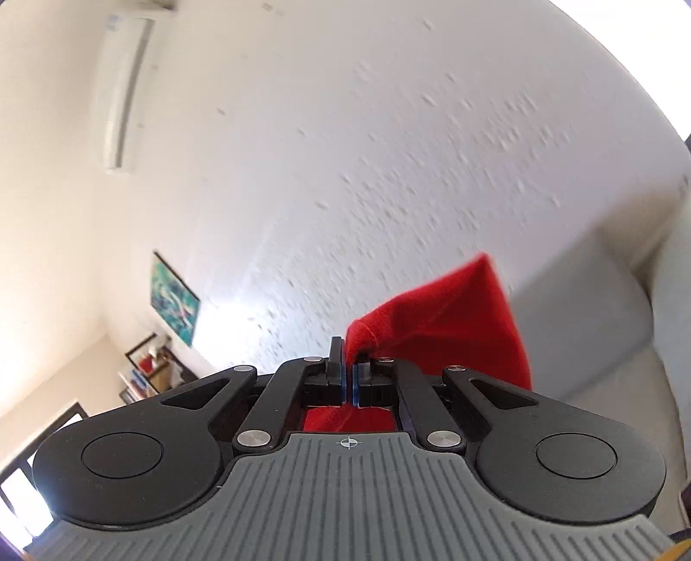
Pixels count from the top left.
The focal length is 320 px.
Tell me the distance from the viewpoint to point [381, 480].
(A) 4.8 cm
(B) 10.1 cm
A
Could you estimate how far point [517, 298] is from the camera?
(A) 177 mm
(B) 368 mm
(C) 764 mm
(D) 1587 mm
C
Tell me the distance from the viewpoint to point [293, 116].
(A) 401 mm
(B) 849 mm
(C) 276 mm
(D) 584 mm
B
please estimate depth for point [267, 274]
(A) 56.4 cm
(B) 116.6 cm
B
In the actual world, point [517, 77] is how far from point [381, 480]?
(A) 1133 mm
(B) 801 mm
B
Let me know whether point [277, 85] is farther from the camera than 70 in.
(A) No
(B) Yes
A
